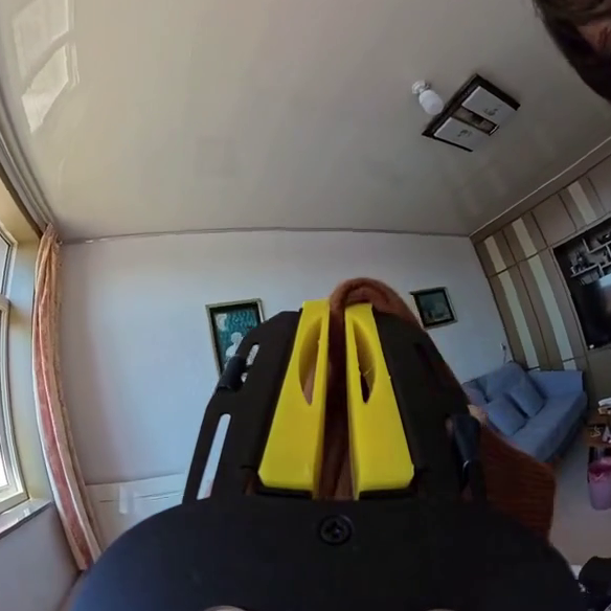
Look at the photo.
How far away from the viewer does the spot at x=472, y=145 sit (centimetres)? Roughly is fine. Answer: Roughly 224cm from the viewpoint.
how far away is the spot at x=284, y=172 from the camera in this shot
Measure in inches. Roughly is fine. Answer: 94in or so.
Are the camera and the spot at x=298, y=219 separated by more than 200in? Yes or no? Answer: No.
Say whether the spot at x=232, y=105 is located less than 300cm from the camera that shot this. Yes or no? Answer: Yes.
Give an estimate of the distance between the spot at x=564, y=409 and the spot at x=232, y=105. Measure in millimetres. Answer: Approximately 4174mm.
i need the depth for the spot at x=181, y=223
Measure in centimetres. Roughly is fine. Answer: I'd estimate 270cm.
